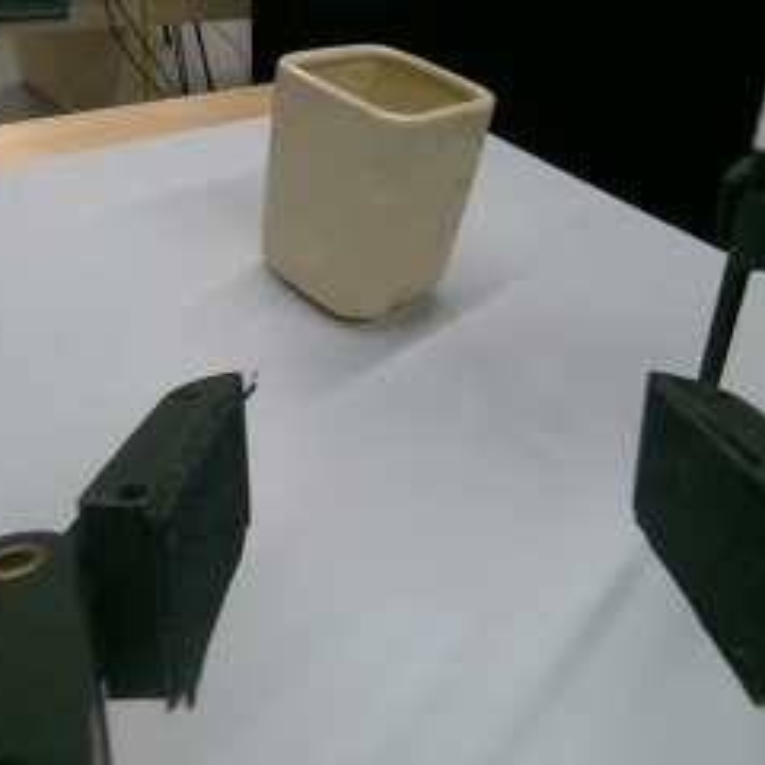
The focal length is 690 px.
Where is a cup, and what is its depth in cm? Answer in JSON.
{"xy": [377, 176], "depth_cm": 29.0}
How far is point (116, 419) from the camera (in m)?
0.273
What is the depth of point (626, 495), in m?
0.294
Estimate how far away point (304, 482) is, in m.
0.267
